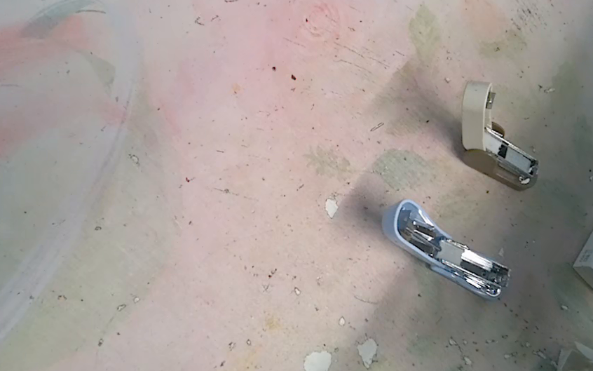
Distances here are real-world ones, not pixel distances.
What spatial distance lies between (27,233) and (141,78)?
11.7 centimetres

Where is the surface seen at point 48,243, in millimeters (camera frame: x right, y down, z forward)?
(-150, 33, 297)

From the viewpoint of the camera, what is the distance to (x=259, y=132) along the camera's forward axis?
0.341 meters

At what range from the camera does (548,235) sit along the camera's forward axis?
0.365 meters

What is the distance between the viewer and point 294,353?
0.307 m

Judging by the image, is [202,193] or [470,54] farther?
[470,54]

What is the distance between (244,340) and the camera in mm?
303

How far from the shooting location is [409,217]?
325mm

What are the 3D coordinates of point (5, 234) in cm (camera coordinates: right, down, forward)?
(-17.3, 2.7, 29.3)

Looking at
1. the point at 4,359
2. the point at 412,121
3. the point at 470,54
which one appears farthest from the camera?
the point at 470,54

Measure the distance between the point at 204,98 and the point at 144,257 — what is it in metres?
0.110

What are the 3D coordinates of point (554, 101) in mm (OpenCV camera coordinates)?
(227, -68, 401)

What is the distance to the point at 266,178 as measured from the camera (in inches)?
13.11

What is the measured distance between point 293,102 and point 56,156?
0.527 ft

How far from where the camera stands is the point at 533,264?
35.6 cm

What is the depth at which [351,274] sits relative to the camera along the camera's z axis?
32.7cm

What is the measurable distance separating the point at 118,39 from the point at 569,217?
1.213ft

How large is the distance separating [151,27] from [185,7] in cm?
2.9

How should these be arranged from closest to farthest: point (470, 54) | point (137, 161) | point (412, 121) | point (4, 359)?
point (4, 359)
point (137, 161)
point (412, 121)
point (470, 54)

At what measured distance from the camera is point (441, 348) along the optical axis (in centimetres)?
32.6

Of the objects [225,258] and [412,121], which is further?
[412,121]

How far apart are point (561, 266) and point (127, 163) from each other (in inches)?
13.00
